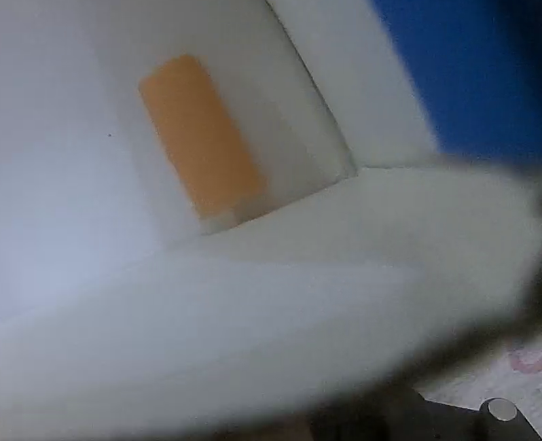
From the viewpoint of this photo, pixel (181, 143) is 13 cm away.
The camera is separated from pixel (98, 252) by 14 cm.
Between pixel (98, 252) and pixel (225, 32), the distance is 9 cm.
